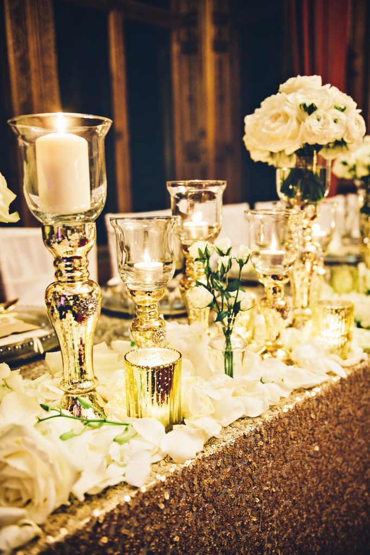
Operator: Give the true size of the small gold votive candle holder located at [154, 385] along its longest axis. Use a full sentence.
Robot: The length of the small gold votive candle holder located at [154, 385] is about 8.7 centimetres.
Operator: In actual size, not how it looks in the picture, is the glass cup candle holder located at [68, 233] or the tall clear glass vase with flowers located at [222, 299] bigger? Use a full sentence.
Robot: Out of the glass cup candle holder located at [68, 233] and the tall clear glass vase with flowers located at [222, 299], the one that is bigger in person is the glass cup candle holder.
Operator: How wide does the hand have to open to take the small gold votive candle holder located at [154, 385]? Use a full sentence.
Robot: The span of the small gold votive candle holder located at [154, 385] from edge to edge is 5.6 centimetres.
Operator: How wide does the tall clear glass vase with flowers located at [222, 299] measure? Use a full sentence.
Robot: The span of the tall clear glass vase with flowers located at [222, 299] from edge to edge is 6.8 centimetres.
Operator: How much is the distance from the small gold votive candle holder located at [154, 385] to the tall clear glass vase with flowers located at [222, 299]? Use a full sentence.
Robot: The straight-line distance between the small gold votive candle holder located at [154, 385] and the tall clear glass vase with flowers located at [222, 299] is 15.0 centimetres.
